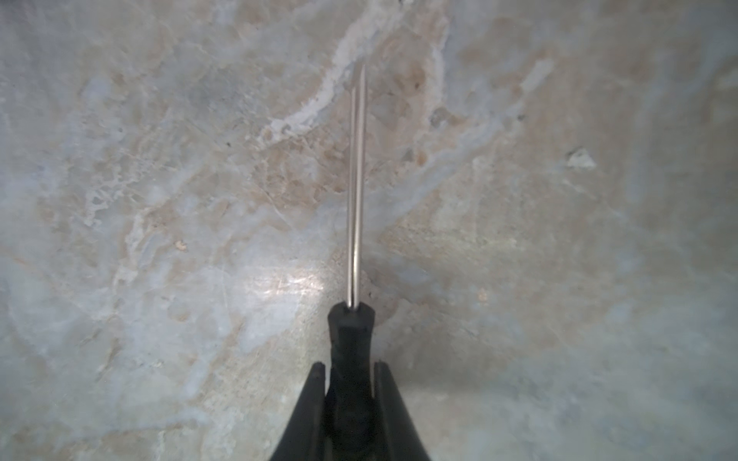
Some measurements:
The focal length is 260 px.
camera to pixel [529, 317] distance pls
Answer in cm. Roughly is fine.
approx. 10 cm
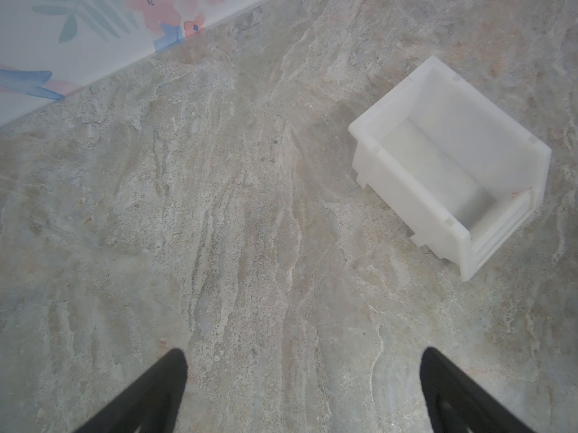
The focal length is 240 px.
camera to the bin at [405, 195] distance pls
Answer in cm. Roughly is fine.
approx. 22 cm
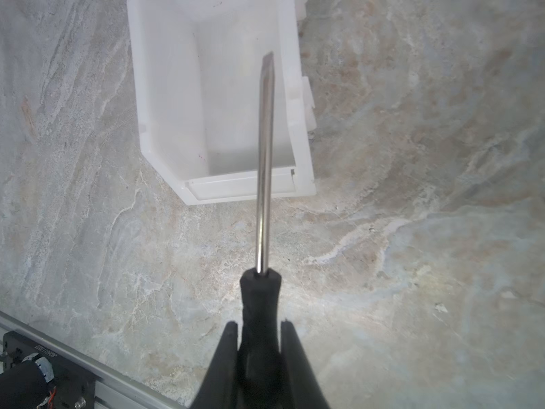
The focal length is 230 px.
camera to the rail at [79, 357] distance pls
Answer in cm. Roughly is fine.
approx. 32 cm
